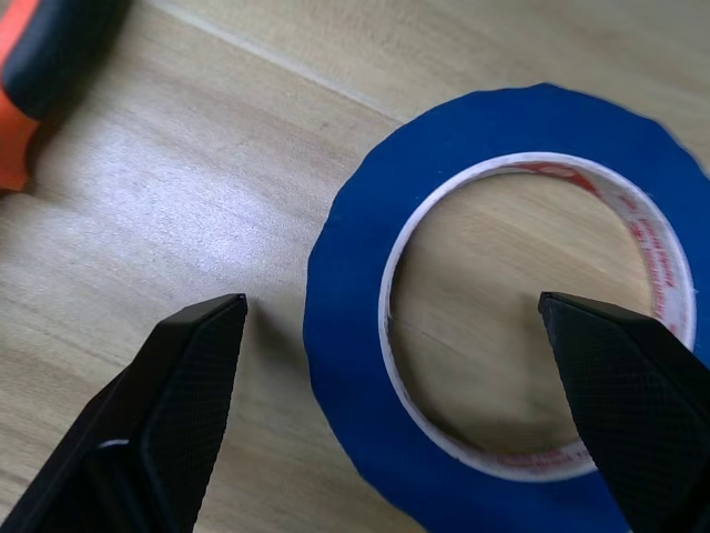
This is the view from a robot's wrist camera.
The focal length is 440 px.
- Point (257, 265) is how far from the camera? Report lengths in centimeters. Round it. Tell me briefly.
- From the viewpoint of this photo, point (257, 265) is 11 cm away.
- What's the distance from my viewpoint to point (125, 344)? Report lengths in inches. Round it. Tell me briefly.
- Relative to the camera, point (125, 344) sits at a depth of 4 in.
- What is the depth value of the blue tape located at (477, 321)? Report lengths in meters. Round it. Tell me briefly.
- The camera sees the blue tape located at (477, 321) at a depth of 0.12 m.
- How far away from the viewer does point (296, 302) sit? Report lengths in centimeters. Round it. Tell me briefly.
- Point (296, 302) lies at roughly 11 cm from the camera.
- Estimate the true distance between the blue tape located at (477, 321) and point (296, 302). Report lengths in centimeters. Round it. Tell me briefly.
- The distance from the blue tape located at (477, 321) to point (296, 302) is 5 cm.
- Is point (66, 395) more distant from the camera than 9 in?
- No.
